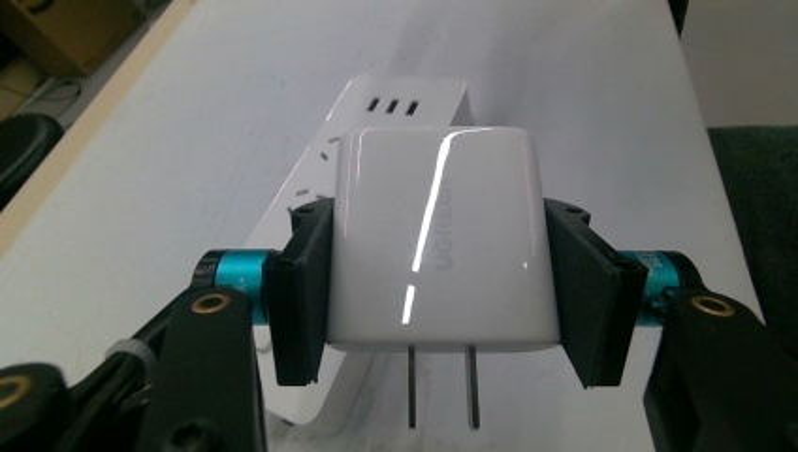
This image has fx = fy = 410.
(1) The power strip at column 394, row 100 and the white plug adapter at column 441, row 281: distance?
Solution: roughly 0.198 m
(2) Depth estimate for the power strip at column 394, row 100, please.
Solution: roughly 0.266 m
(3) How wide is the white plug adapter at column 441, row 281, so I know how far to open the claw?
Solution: roughly 0.051 m
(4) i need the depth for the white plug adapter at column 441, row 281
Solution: roughly 0.093 m
